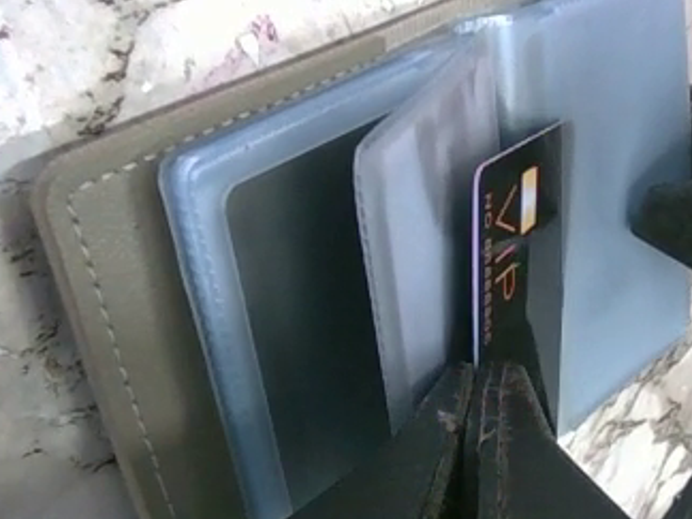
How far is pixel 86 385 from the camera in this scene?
0.418ft

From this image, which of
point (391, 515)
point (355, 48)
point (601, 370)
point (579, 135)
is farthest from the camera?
point (601, 370)

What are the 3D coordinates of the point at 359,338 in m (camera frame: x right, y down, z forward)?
(0.003, 0.012, 0.144)

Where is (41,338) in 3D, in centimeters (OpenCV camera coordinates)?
(-3.6, 1.0, 12.2)

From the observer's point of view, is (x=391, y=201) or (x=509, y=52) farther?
(x=509, y=52)

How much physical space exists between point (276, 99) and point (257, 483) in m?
0.054

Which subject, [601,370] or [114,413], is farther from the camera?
[601,370]

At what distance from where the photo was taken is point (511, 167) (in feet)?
0.490

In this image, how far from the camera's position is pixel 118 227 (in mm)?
117

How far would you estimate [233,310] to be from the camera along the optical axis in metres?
0.124

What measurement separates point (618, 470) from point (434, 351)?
0.467 feet

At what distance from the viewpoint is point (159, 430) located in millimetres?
127

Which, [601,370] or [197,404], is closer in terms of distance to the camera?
[197,404]

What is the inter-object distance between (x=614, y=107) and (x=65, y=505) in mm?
123

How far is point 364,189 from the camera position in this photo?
12.3 cm

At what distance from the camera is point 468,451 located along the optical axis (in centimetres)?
10.4

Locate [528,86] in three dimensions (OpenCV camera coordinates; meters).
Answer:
(0.033, -0.031, 0.164)

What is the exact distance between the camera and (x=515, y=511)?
0.084 metres

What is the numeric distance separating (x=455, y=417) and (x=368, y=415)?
3.6cm

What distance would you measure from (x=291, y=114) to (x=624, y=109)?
0.087 m

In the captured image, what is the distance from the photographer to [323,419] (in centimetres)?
14.1

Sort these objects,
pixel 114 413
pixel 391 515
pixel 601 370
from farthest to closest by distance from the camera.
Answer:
pixel 601 370 → pixel 114 413 → pixel 391 515
